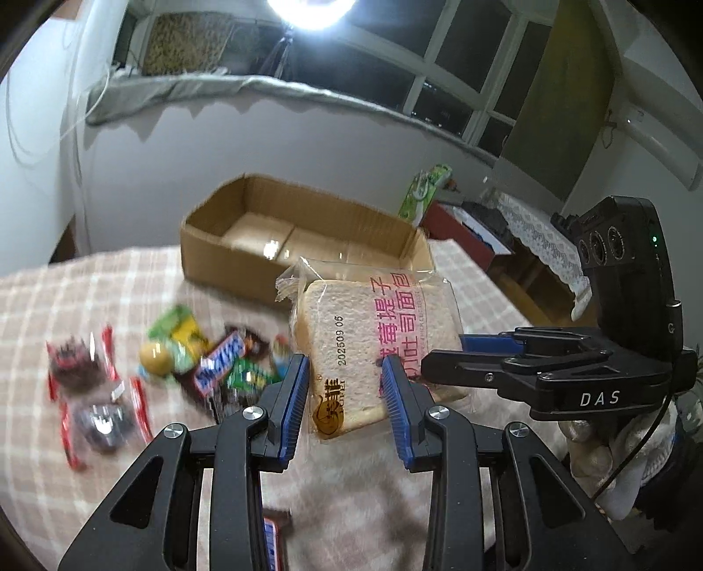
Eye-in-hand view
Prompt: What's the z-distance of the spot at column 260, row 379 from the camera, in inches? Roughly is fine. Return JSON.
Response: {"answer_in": 7}

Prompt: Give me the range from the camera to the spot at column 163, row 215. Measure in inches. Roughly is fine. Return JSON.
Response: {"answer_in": 23}

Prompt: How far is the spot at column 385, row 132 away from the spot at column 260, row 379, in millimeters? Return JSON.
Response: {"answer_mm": 798}

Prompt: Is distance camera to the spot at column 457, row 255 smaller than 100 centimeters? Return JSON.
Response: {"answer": true}

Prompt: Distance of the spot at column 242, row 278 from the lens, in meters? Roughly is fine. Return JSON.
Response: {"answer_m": 0.23}

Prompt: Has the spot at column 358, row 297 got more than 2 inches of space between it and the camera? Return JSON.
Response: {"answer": true}

